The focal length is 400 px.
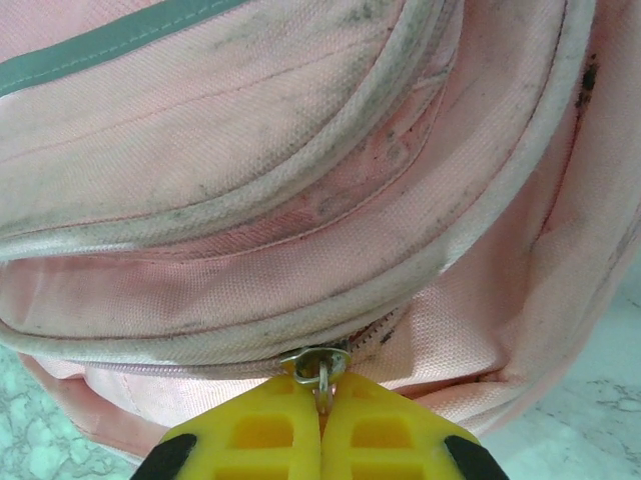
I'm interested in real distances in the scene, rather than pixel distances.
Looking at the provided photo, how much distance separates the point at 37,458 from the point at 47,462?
1.1cm

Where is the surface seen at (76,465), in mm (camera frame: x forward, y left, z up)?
(268, 167, -153)

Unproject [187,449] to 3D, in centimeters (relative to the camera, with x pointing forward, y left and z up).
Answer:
(6.0, 2.0, -3.2)

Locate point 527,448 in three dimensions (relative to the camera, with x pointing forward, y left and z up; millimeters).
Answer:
(169, -90, -89)

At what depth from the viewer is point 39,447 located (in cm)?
28.4

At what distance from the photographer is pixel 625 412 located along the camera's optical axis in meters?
0.158

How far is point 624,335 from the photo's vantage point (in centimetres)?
16.1

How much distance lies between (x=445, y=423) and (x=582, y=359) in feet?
0.440

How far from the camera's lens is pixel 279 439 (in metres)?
0.072

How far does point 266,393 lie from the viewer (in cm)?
7.9

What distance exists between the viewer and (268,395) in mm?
78

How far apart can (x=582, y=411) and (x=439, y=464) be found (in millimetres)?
146

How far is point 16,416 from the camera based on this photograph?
0.298 meters

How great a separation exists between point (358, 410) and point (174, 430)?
32 millimetres

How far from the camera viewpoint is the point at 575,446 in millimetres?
162

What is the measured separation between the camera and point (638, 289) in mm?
161

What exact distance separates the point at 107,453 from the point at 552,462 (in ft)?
0.854

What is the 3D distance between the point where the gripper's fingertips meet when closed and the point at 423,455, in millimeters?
38
